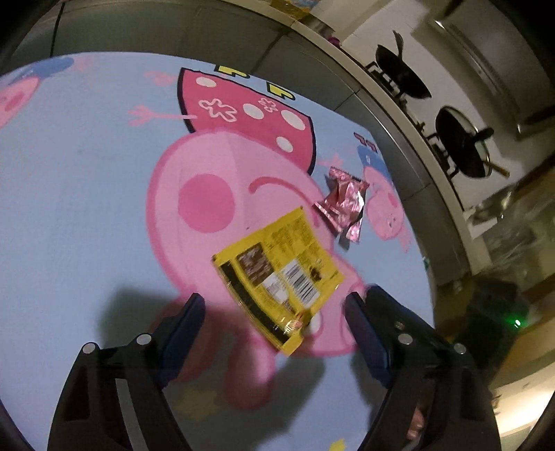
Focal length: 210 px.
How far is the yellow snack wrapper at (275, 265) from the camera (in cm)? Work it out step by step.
Physical size ≈ 8.3 cm
Edge pixels: (255, 232), (309, 321)
Size in pixels = √((309 − 255)² + (321 − 232)²) = 104 px
Distance = focal length × physical size ÷ size in pixels = 210 × 8.3 ÷ 104 = 16.8 cm
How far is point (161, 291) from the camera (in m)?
0.111
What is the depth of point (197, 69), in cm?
20.6
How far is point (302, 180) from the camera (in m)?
0.223
